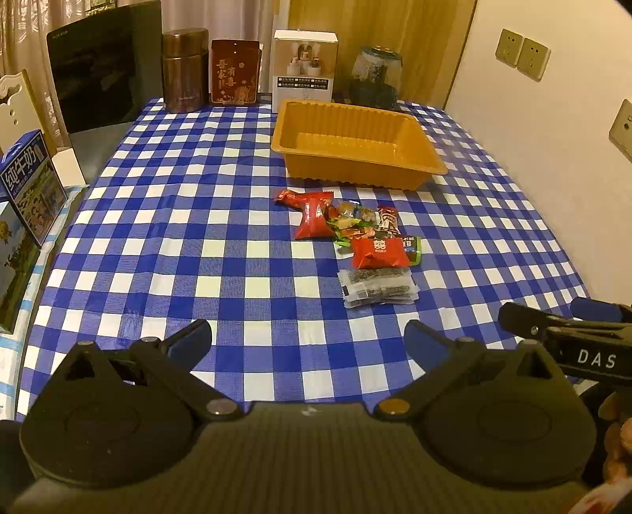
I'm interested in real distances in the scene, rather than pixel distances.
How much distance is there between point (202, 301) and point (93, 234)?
208 millimetres

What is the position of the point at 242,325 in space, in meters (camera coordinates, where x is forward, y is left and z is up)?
(0.291, 0.067, -0.077)

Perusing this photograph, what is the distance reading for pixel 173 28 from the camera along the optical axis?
1.08 metres

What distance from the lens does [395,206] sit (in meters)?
0.44

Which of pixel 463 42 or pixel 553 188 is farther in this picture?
pixel 463 42

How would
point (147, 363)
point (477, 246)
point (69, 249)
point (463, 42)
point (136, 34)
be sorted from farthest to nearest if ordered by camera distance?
1. point (463, 42)
2. point (136, 34)
3. point (477, 246)
4. point (69, 249)
5. point (147, 363)

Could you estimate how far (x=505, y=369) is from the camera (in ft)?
0.22

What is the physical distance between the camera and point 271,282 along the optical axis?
0.33 m

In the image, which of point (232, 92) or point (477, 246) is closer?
point (477, 246)

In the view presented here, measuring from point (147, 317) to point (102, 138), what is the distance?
0.83m

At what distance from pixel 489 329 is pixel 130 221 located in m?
0.50

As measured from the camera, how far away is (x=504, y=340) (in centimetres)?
29.9

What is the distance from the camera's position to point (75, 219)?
0.35 meters

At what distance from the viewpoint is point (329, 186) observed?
0.46 m

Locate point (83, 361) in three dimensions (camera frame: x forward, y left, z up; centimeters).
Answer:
(6.8, 7.0, -3.5)

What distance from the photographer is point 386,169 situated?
0.43 m

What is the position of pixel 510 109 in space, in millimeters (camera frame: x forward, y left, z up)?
(528, -493, 341)

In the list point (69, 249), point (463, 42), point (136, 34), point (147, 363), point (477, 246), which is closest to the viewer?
point (147, 363)

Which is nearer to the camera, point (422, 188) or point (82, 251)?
point (82, 251)

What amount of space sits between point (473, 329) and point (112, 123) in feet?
3.48

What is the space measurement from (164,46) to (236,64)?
0.565 ft

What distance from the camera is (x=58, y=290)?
27.2 cm

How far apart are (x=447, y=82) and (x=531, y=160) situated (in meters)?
0.39
